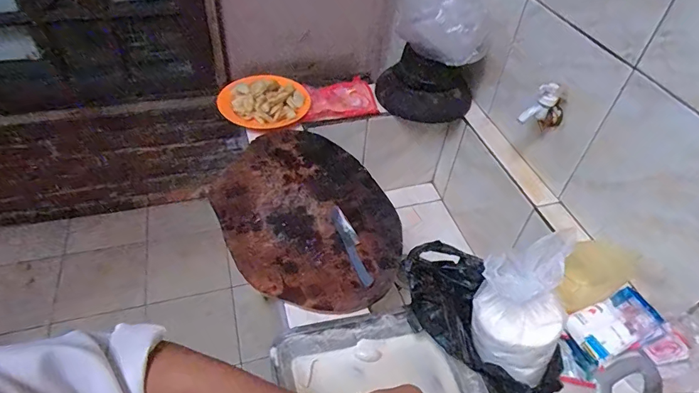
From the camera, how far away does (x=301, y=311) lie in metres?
0.685

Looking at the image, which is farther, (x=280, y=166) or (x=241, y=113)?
(x=241, y=113)

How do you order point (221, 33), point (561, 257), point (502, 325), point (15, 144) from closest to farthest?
point (561, 257) < point (502, 325) < point (221, 33) < point (15, 144)

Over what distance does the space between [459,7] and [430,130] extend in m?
0.325

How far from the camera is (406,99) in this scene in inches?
41.93

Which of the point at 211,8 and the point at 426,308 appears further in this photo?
the point at 211,8

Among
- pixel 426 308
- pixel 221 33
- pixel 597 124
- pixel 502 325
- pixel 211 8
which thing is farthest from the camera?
pixel 221 33

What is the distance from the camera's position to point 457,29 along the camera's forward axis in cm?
89.5

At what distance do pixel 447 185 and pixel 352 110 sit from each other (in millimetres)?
366

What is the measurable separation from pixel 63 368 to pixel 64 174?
1681 millimetres

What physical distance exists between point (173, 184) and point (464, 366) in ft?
4.938

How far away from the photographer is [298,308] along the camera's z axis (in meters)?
0.685

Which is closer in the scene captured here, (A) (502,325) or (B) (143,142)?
(A) (502,325)

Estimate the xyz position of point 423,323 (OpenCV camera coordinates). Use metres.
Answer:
(0.108, 0.183, 0.628)

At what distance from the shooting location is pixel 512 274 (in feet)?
1.693

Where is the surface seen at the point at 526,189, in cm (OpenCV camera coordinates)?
(39.7, -1.6, 97.1)

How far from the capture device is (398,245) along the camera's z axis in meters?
0.782

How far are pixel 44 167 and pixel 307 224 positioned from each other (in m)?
1.371

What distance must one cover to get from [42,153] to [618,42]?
1.787 m

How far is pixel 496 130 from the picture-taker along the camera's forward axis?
1.057 meters

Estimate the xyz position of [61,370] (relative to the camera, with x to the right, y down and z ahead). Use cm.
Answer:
(-18.7, 11.3, 28.2)

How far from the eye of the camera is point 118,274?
167.7 cm

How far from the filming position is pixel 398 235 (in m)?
0.795
